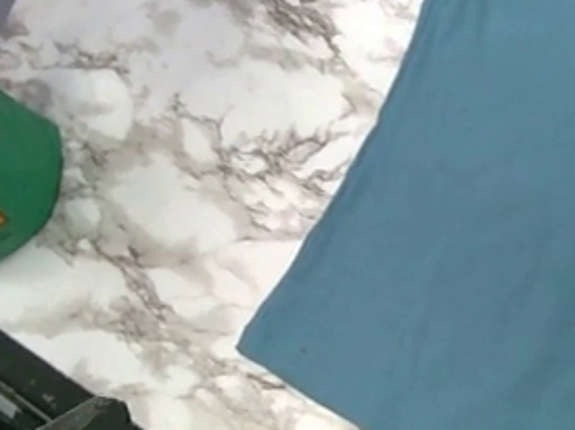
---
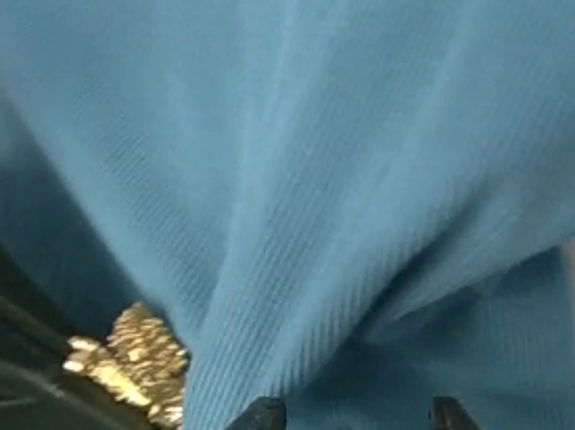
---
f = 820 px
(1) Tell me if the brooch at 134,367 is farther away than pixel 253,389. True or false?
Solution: true
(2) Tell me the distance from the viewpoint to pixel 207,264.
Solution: 0.179 metres
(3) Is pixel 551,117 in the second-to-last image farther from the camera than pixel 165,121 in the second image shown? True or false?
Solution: true
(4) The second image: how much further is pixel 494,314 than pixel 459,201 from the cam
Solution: 0.022 metres
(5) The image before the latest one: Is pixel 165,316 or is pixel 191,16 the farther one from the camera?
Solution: pixel 191,16
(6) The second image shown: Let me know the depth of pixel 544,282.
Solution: 0.157 metres
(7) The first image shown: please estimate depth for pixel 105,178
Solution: 0.653 metres
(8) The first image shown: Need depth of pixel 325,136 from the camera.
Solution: 0.547 metres
